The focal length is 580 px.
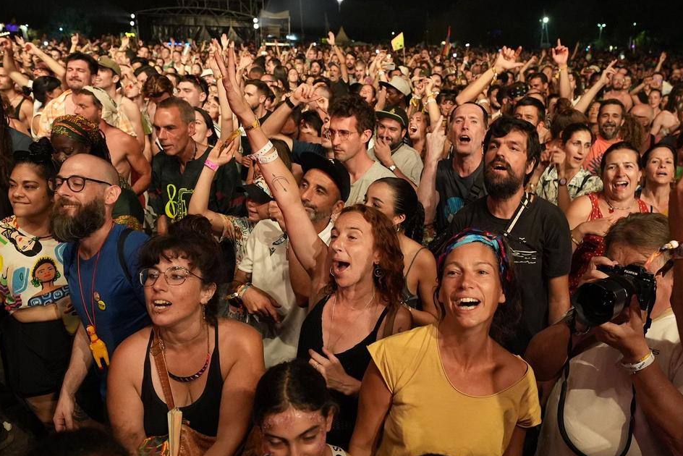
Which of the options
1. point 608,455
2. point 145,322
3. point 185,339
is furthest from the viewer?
point 145,322

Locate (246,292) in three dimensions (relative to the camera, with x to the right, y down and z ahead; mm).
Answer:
(-573, 404, 3581)

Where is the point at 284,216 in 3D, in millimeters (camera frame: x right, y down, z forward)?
(-335, -62, 3569)

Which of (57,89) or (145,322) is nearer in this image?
(145,322)

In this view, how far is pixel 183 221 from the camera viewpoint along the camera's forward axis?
3.50m

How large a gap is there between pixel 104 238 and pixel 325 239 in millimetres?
1292

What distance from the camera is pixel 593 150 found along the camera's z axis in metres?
6.29

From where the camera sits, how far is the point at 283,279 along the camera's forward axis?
374cm

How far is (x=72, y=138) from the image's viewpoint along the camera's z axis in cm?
494

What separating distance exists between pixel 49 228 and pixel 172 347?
4.79 ft

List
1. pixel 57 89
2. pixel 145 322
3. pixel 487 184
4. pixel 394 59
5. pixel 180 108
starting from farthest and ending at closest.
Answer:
pixel 394 59, pixel 57 89, pixel 180 108, pixel 487 184, pixel 145 322

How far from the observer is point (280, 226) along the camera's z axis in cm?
392

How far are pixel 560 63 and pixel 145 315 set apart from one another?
7044mm

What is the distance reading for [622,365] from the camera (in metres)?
2.26

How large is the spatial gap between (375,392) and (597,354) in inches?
39.2

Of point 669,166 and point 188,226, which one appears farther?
point 669,166

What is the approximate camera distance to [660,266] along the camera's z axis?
7.85 feet

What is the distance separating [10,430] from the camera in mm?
4405

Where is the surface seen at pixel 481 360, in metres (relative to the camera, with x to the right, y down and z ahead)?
(0.63, 0.60, 2.52)

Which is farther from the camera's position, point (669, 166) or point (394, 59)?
point (394, 59)

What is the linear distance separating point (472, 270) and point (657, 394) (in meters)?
0.86

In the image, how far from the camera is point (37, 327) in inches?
143

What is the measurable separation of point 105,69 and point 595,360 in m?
8.02
